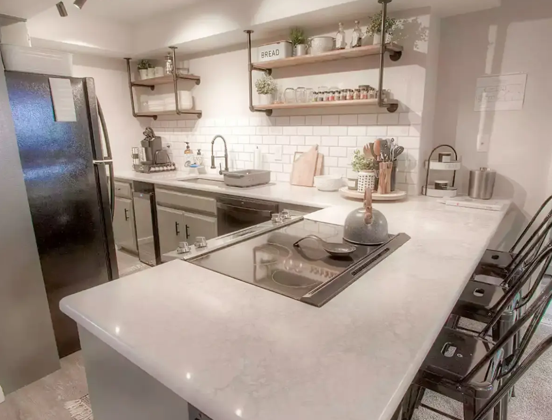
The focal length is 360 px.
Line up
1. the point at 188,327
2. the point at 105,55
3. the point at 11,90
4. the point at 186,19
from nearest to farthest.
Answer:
the point at 188,327, the point at 11,90, the point at 186,19, the point at 105,55

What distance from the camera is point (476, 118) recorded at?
264 centimetres

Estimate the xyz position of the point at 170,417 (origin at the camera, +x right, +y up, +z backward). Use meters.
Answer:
(-0.26, -0.52, -0.88)

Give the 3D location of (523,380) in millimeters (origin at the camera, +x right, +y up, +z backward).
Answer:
(1434, -987, -2005)

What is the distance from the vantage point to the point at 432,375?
3.56 ft

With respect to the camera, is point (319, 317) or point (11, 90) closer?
point (319, 317)

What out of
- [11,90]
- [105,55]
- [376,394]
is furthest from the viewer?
[105,55]

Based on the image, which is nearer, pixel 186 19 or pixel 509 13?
pixel 509 13

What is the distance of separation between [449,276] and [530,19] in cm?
217

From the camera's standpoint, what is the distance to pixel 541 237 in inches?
62.1

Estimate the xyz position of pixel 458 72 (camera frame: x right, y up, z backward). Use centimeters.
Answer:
(137, 103, -267)

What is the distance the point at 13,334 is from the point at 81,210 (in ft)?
2.68

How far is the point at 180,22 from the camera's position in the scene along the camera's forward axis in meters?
3.60

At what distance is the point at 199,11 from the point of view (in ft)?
11.2

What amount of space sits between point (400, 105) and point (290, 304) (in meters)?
2.13

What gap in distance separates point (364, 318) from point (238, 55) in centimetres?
334

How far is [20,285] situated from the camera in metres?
2.03

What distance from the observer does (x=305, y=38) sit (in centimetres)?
302

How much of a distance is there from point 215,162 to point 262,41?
1379 millimetres

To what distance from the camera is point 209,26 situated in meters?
3.33

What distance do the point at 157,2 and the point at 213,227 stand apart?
2211mm

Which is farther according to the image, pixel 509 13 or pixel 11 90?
pixel 509 13
